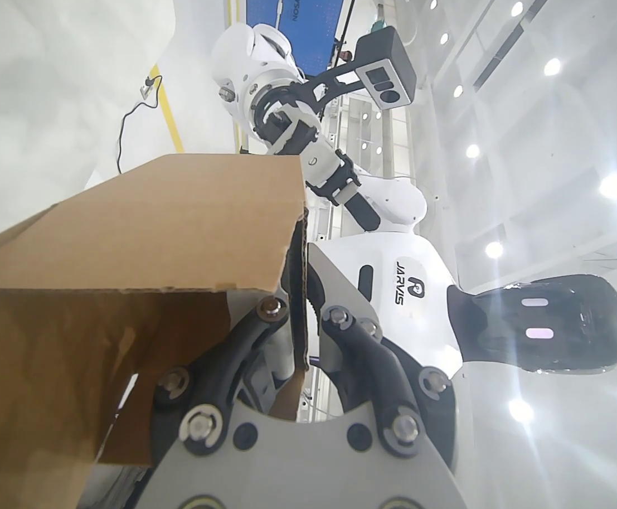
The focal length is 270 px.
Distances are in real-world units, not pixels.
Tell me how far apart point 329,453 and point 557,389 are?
15.607ft

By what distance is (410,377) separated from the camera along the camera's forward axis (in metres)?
0.076

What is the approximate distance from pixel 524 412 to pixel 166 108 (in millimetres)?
5306

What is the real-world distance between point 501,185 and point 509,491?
4.515m

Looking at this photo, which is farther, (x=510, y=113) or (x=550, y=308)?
(x=510, y=113)

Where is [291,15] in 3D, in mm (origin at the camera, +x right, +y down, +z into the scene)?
(-168, -2334, 2464)

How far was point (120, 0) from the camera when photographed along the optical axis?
0.344m

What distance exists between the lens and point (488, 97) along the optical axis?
478.9 centimetres

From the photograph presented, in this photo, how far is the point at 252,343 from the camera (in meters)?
0.083

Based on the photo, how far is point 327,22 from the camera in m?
2.507

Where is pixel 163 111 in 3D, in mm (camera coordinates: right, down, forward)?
(-948, -933, 1676)

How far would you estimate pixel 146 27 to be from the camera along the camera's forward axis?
428 millimetres

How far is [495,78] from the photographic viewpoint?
15.336 ft

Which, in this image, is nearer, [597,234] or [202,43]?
[202,43]

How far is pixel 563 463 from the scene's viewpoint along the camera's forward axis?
2961 millimetres

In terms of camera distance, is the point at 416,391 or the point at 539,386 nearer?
the point at 416,391

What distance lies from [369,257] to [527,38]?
635.1 cm

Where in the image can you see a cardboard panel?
(132, 228)
